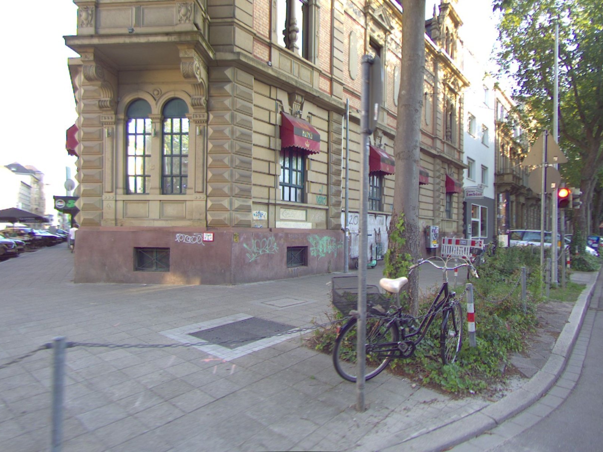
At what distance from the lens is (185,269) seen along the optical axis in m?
8.57

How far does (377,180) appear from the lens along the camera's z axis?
573 inches

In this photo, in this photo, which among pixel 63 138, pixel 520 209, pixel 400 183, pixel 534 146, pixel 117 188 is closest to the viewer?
pixel 400 183

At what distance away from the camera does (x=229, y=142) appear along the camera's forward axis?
8643 millimetres

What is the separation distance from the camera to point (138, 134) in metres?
8.91

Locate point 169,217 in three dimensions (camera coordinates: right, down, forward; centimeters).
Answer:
(-309, -18, 871)

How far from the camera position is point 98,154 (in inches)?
347

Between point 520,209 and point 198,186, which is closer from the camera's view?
point 198,186

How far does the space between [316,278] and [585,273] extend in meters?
11.1

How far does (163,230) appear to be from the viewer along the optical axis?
8647mm

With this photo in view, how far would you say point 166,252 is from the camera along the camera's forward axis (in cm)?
883

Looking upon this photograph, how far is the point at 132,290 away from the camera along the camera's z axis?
24.7 ft

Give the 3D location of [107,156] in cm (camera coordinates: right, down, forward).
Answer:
(-460, -158, 879)

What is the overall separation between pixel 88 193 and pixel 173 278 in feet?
9.48

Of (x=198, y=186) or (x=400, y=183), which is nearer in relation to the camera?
(x=400, y=183)

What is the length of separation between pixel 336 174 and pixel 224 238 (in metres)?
4.88

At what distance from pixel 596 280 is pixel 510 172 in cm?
1838

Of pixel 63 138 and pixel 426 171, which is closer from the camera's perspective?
pixel 63 138

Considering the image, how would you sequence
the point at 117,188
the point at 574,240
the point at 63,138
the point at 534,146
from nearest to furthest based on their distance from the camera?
the point at 534,146, the point at 117,188, the point at 63,138, the point at 574,240

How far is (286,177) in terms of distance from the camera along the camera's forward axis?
10419 millimetres

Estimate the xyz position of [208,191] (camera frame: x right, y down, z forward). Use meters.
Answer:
(-2.16, -0.76, 8.61)

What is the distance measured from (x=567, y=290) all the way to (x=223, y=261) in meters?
8.74

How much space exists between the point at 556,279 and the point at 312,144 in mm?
8111
